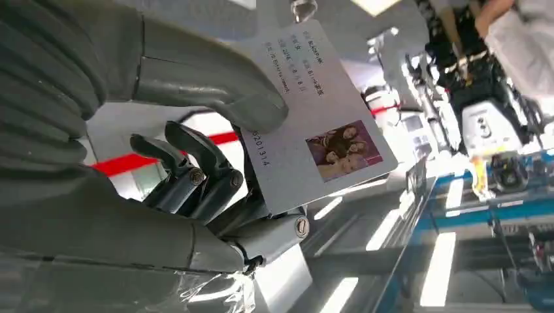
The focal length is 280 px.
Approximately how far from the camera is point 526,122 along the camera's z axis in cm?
173.5

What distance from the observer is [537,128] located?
1710 millimetres

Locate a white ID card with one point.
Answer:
(314, 111)
